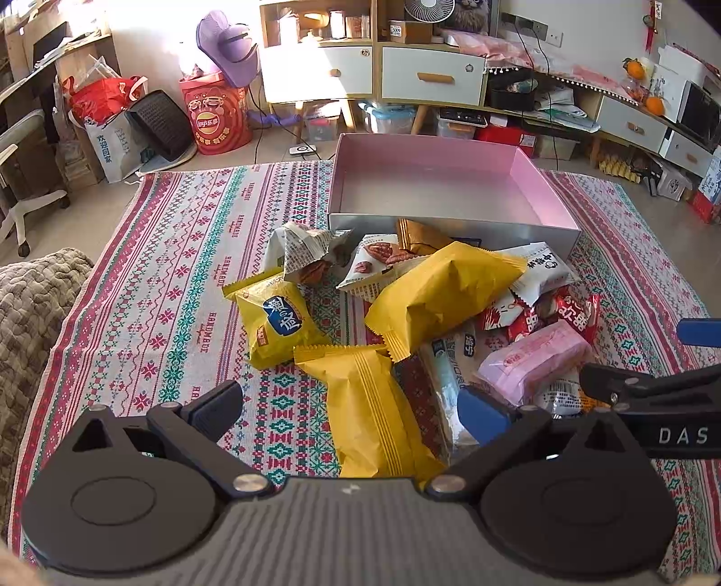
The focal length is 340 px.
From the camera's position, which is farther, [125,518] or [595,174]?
[595,174]

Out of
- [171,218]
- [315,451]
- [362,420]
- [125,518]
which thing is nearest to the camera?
[125,518]

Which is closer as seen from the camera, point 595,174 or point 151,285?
point 151,285

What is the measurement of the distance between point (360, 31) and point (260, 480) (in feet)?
4.350

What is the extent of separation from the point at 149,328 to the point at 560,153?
1561mm

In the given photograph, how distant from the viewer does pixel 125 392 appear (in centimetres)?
22.3

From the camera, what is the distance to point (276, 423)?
21.6 cm

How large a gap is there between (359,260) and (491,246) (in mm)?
133

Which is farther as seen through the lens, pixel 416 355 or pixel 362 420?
pixel 416 355

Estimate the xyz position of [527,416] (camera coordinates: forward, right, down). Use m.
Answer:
(0.087, 0.053, 0.033)

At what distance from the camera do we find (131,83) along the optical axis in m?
0.969

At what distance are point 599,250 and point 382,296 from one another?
29.6cm

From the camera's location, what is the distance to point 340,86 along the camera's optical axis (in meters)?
0.988

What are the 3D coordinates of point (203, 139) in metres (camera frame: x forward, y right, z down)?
(1.144, -0.595, -0.683)

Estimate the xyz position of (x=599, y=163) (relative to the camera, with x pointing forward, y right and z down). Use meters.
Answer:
(1.151, 1.177, -0.687)

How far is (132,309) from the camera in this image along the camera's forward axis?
0.907ft

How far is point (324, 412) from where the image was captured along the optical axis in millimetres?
222

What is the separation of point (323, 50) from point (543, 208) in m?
0.966

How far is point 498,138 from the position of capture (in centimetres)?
109.9

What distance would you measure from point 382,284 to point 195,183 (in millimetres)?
333

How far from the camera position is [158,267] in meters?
0.311

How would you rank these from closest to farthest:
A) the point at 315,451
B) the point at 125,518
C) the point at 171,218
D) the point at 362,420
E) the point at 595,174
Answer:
the point at 125,518 → the point at 362,420 → the point at 315,451 → the point at 171,218 → the point at 595,174

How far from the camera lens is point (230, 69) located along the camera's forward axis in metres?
0.922
